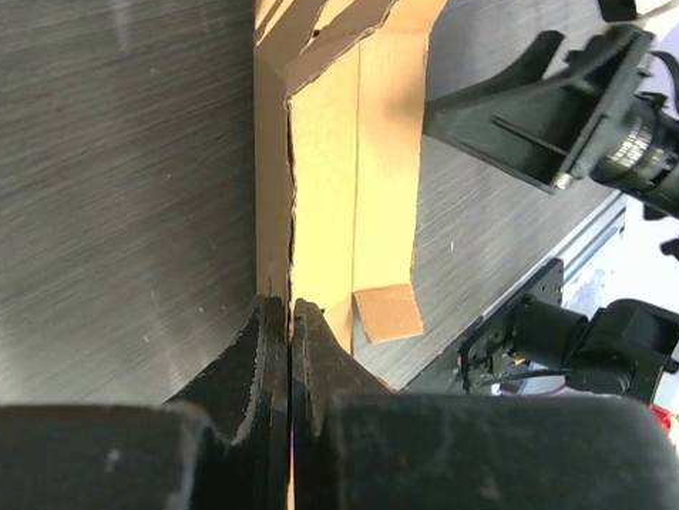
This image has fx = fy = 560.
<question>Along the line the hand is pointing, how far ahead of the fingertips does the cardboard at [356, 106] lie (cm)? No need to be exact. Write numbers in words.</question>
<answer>Twenty centimetres</answer>
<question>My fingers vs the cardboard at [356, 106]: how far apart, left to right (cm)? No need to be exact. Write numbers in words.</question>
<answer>Right: four centimetres</answer>
